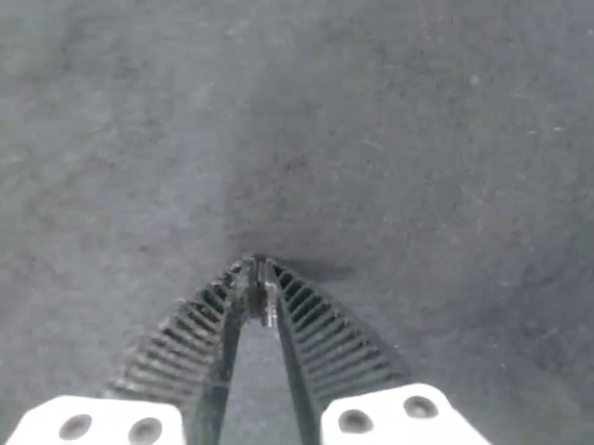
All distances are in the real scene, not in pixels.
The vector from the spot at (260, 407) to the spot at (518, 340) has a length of 7.9 centimetres.
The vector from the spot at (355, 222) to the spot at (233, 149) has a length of 3.8 centimetres.
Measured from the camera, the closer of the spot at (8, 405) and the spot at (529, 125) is the spot at (529, 125).
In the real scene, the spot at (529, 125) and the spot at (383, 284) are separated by 5.6 centimetres, point to point.
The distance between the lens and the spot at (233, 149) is 11.3 centimetres.
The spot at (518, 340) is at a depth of 12.0 centimetres.
